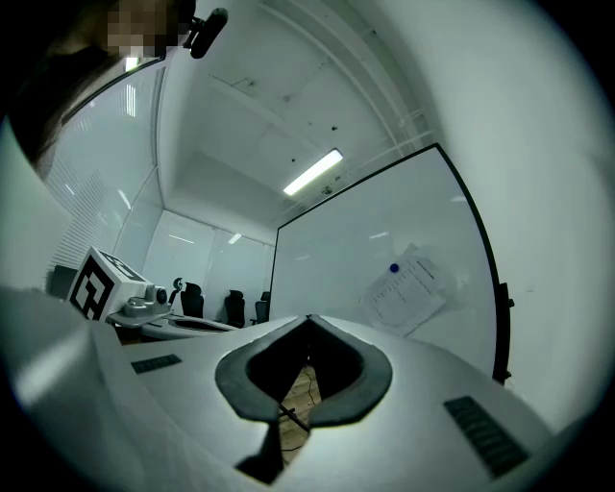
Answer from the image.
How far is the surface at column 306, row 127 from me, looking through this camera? approximately 204.0 cm
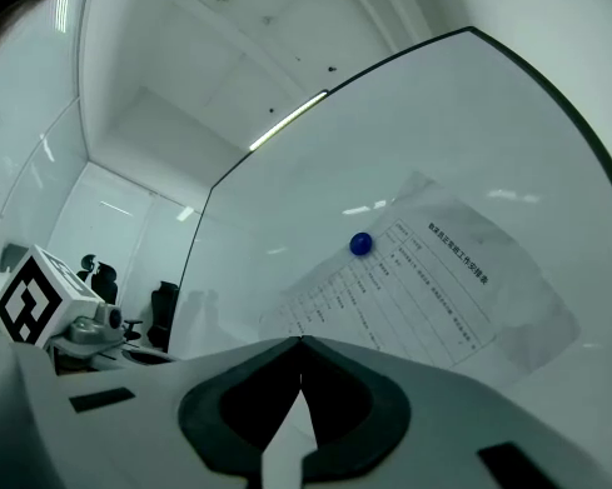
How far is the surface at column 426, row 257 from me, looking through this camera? approximately 17.4 cm
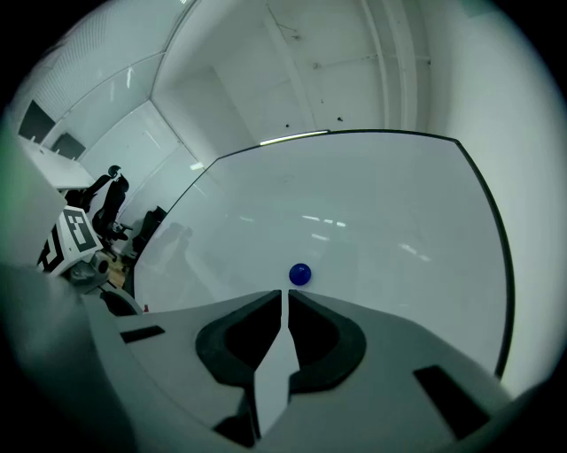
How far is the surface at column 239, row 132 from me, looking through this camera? approximately 282.1 cm
